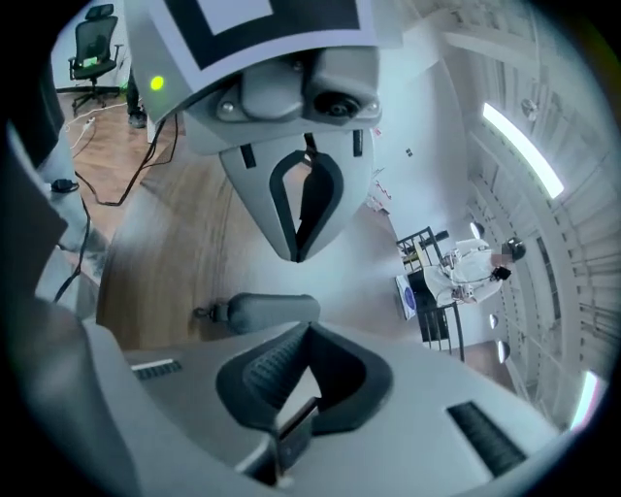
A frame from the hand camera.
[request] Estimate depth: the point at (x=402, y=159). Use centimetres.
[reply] 232.8
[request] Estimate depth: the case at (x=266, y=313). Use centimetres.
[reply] 19.9
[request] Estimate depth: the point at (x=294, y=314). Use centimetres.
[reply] 23.3
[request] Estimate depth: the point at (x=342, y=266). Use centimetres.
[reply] 47.1
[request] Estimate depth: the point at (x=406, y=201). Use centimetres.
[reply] 341.1
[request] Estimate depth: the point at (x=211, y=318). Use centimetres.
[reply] 19.3
